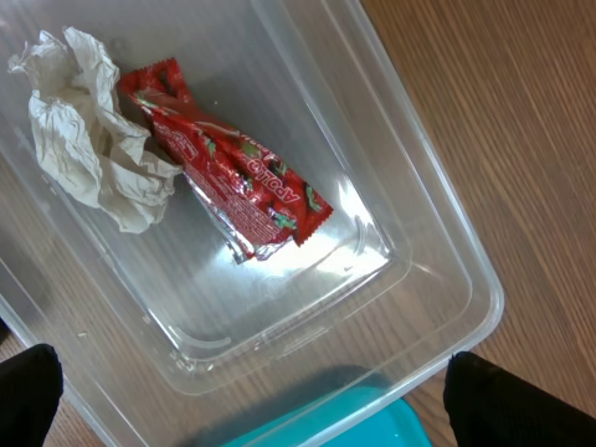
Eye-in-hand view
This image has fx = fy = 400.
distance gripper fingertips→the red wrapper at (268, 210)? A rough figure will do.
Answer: 14 cm
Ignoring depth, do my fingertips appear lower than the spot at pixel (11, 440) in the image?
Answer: no
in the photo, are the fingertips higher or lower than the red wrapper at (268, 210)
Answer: lower
